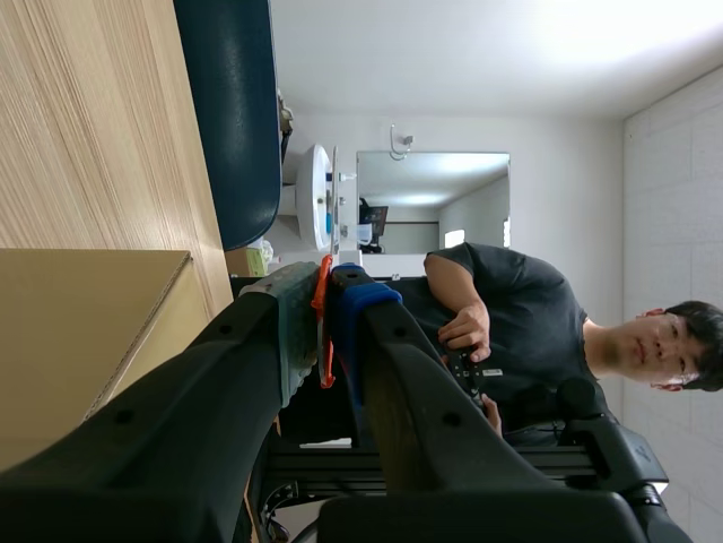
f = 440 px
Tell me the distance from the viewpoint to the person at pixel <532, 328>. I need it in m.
Roughly 1.028 m.

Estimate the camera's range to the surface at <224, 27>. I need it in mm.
Its depth is about 493 mm.

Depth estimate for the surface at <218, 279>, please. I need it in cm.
The camera is 56.8 cm from the surface at <218, 279>.

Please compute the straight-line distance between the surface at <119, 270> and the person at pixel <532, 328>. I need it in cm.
approx 98.4 cm

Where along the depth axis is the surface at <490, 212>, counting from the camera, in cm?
The depth is 312.6 cm.

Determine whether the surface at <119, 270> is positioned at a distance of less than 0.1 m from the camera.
no

